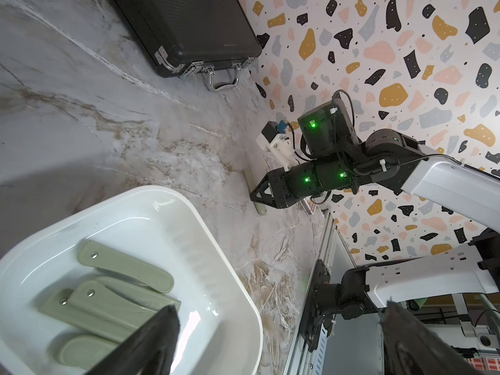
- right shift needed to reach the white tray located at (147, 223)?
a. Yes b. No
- b.
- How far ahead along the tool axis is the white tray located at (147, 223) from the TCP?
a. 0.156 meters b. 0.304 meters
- a.
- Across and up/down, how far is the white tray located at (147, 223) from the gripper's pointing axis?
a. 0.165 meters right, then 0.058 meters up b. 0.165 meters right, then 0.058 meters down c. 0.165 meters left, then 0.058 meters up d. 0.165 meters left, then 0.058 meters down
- d.
